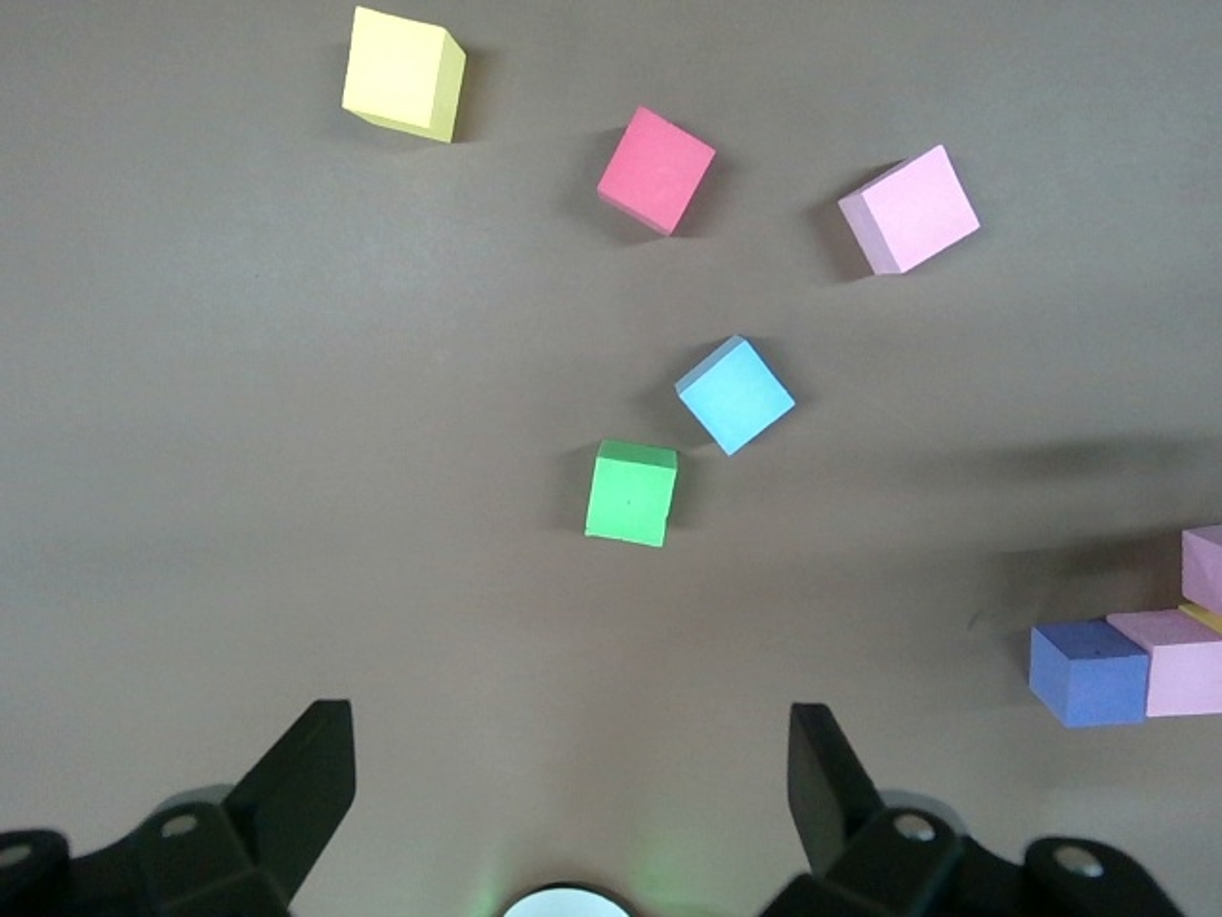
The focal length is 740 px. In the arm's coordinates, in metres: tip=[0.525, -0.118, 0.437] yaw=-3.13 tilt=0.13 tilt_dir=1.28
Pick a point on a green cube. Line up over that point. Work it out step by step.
Green cube: at (634, 476)
Going straight down, the gripper lands at: (625, 428)
Gap right in the picture ≈ 0.009 m
Gap up in the picture ≈ -0.026 m
Picture right, in the arm's axes = (cos(yaw), sin(yaw)) = (cos(-3.13), sin(-3.13)) = (-1.000, -0.012)
Picture up, in the arm's axes = (-sin(yaw), cos(yaw)) = (0.012, -1.000)
Move = gap right × picture right + gap up × picture up = 0.009 × (-1.000, -0.012) + (-0.026) × (0.012, -1.000) = (-0.009, 0.026) m
Goal = tip + move = (0.525, -0.118) + (-0.009, 0.026) = (0.516, -0.092) m
Distance to move = √((-0.009)² + 0.026²) = 0.028 m
Lined up to begin with (within 0.02 m)? 0.028 ≥ 0.02, so no
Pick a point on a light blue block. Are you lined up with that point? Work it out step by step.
Light blue block: at (732, 390)
Going straight down, the gripper lands at: (625, 428)
Gap right in the picture ≈ 0.078 m
Gap up in the picture ≈ 0.036 m
Picture right, in the arm's axes = (cos(yaw), sin(yaw)) = (cos(-3.13), sin(-3.13)) = (-1.000, -0.012)
Picture up, in the arm's axes = (-sin(yaw), cos(yaw)) = (0.012, -1.000)
Move = gap right × picture right + gap up × picture up = 0.078 × (-1.000, -0.012) + 0.036 × (0.012, -1.000) = (-0.078, -0.037) m
Goal = tip + move = (0.525, -0.118) + (-0.078, -0.037) = (0.447, -0.155) m
Distance to move = √((-0.078)² + (-0.037)²) = 0.086 m
Lined up (within 0.02 m)? 0.086 ≥ 0.02, so no
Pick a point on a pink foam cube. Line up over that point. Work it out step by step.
Pink foam cube: at (659, 163)
Going straight down, the gripper lands at: (625, 428)
Gap right in the picture ≈ 0.029 m
Gap up in the picture ≈ 0.190 m
Picture right, in the arm's axes = (cos(yaw), sin(yaw)) = (cos(-3.13), sin(-3.13)) = (-1.000, -0.012)
Picture up, in the arm's axes = (-sin(yaw), cos(yaw)) = (0.012, -1.000)
Move = gap right × picture right + gap up × picture up = 0.029 × (-1.000, -0.012) + 0.190 × (0.012, -1.000) = (-0.027, -0.190) m
Goal = tip + move = (0.525, -0.118) + (-0.027, -0.190) = (0.498, -0.308) m
Distance to move = √((-0.027)² + (-0.190)²) = 0.192 m
Lined up to begin with (within 0.02 m)? 0.192 ≥ 0.02, so no
